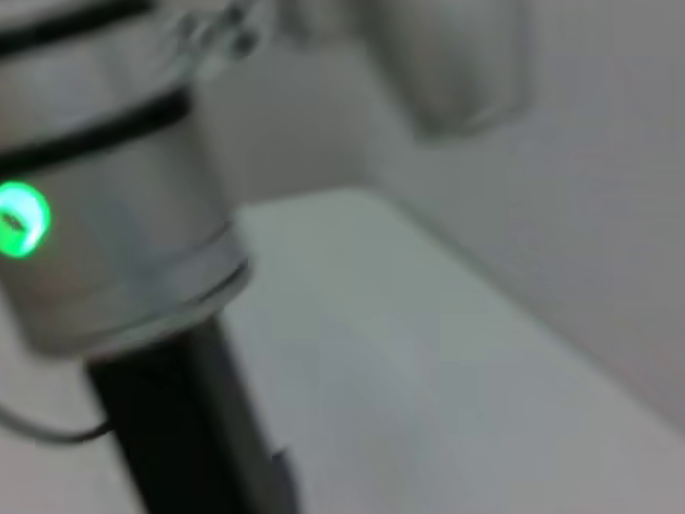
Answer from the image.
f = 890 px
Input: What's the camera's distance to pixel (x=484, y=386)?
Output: Roughly 537mm.
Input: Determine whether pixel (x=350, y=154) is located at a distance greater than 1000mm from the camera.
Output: no
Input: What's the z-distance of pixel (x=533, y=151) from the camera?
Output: Somewhere near 575mm.
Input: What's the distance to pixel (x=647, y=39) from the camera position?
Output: Close to 475mm.
